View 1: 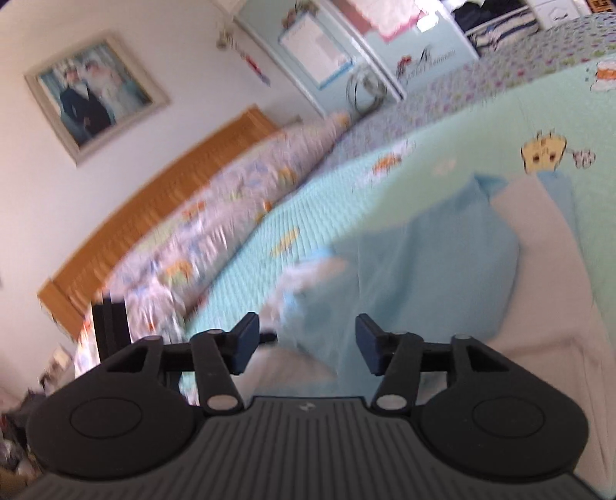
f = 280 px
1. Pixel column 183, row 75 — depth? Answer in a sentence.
I'd estimate 1.66m.
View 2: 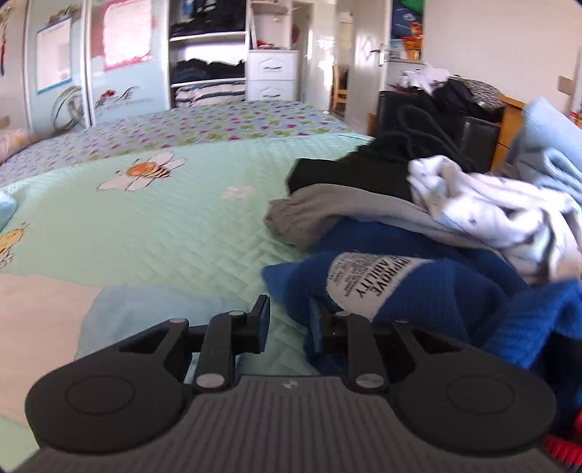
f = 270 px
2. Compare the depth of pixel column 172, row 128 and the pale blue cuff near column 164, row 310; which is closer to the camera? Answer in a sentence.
The pale blue cuff near column 164, row 310 is nearer.
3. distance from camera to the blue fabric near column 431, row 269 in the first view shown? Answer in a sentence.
The camera is 0.27m from the blue fabric near column 431, row 269 in the first view shown.
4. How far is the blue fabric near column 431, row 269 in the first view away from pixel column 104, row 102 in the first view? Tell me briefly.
Best guess: 1.93m.
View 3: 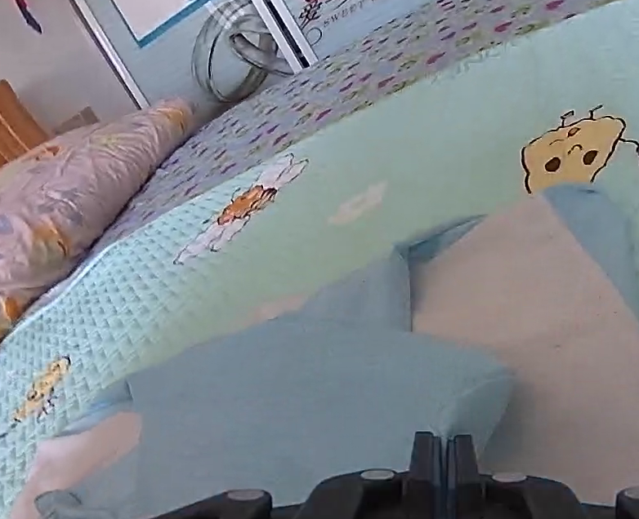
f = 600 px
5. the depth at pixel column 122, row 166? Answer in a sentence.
Pixel column 122, row 166 sits about 1.32m away.
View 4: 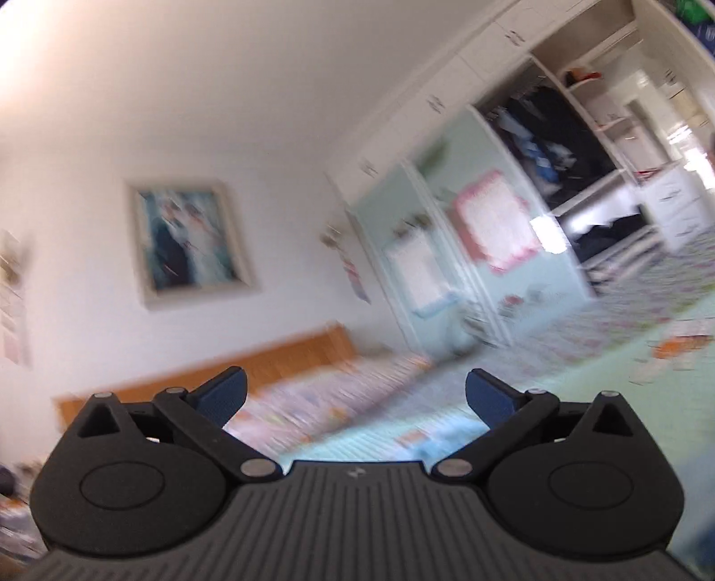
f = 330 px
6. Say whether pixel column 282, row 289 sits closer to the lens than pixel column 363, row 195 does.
yep
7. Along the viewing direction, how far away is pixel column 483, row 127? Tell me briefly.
Maybe 2.10m.
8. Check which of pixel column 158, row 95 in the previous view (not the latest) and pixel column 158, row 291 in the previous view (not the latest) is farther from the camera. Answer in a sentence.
Pixel column 158, row 95 in the previous view (not the latest), it's more distant.
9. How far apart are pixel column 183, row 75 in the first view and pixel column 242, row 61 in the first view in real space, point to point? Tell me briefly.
Approximately 0.62m.
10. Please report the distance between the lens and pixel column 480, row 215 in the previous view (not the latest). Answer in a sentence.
The depth is 0.34m.
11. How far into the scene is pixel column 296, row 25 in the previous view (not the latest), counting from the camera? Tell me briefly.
Maybe 2.28m.
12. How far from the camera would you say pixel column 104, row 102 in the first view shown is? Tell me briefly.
Approximately 1.26m.
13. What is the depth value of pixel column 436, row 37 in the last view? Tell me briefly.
1.97m or so.
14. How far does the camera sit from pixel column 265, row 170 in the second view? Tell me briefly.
Looks like 0.42m.
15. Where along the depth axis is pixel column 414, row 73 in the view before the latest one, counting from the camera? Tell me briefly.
Roughly 0.79m.
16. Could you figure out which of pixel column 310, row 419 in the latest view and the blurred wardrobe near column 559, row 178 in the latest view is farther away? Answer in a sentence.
The more distant is the blurred wardrobe near column 559, row 178 in the latest view.
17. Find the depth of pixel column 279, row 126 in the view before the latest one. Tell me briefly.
Close to 1.00m.
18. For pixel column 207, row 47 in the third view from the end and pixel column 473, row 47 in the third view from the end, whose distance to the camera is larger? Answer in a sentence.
Pixel column 207, row 47 in the third view from the end is deeper.
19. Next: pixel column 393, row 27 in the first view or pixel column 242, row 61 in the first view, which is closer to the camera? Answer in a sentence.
Pixel column 393, row 27 in the first view is nearer the lens.
